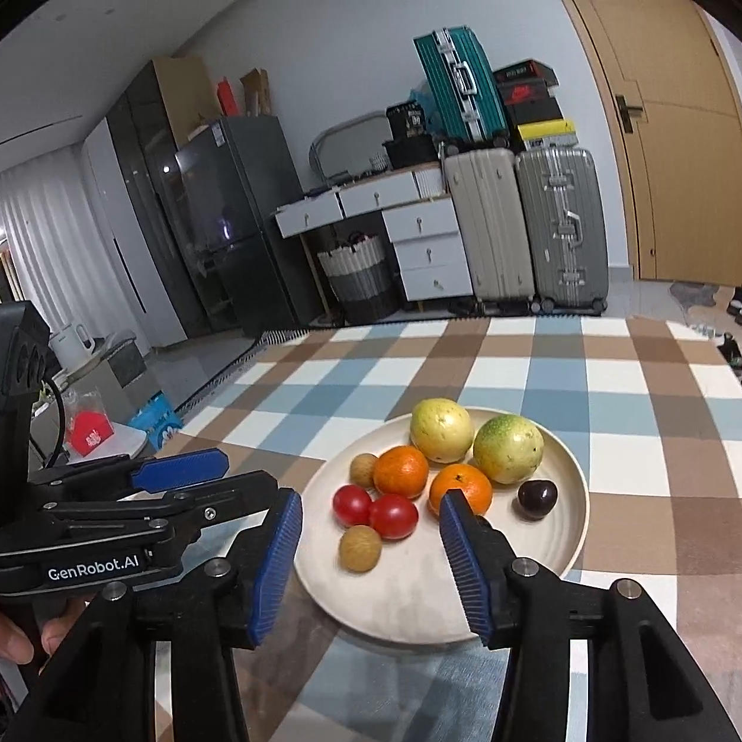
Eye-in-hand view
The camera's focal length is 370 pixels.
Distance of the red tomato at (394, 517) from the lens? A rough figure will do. 22 centimetres
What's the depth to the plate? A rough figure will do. 20 centimetres
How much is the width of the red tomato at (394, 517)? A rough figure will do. 3 centimetres
